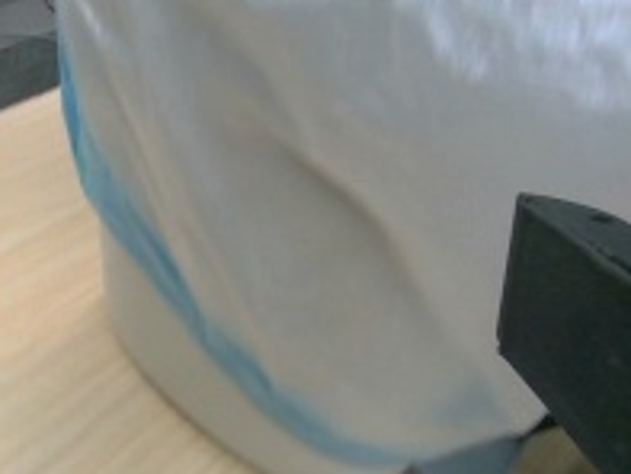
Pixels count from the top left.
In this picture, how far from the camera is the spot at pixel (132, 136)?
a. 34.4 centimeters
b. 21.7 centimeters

b

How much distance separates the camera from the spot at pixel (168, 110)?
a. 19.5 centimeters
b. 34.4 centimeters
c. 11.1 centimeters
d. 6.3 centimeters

a

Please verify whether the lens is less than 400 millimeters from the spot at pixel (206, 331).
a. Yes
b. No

a

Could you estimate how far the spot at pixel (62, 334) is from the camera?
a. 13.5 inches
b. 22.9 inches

a

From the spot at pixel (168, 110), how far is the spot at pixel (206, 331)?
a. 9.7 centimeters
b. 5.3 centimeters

a

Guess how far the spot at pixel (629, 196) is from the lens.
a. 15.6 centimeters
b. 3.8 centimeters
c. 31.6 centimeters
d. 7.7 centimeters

a

